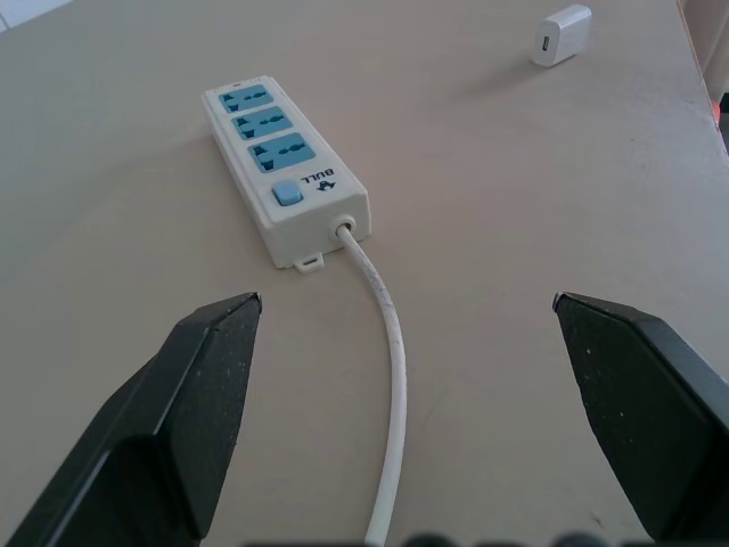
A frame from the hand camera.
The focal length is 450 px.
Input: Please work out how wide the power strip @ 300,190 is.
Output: roughly 5.6 cm
